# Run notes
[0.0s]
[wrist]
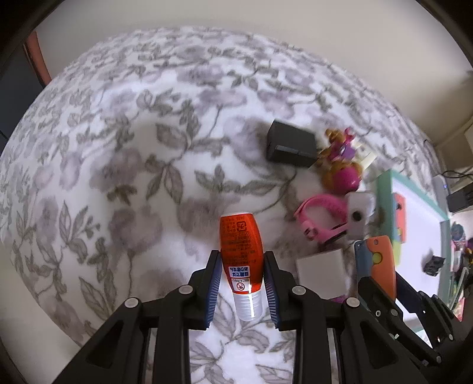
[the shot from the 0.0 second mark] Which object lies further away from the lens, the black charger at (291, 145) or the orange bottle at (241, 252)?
The black charger
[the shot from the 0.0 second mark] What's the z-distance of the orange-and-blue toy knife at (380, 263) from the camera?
12.0 cm
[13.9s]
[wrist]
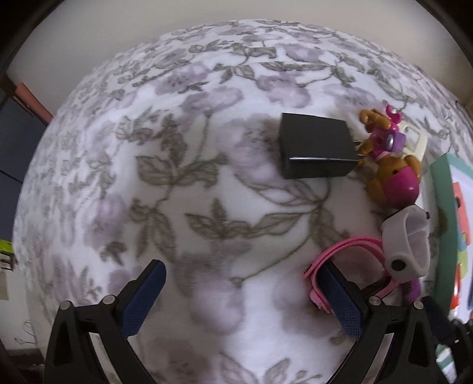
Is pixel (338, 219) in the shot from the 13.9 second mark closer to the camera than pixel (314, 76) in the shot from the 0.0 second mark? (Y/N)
Y
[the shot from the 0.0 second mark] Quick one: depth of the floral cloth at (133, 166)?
16.8 cm
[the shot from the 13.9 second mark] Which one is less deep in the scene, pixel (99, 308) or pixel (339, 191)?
Pixel (99, 308)
